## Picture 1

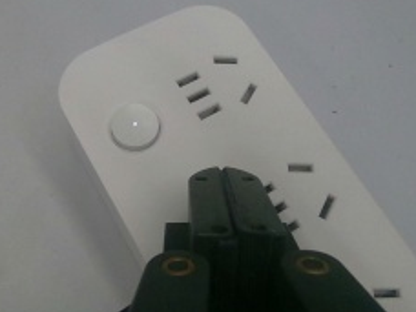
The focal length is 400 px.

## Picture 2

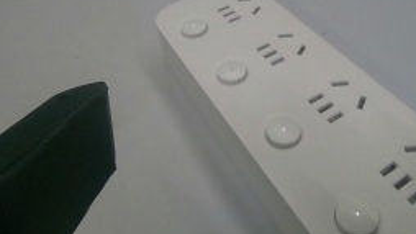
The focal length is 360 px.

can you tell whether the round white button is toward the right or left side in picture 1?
left
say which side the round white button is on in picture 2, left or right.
right
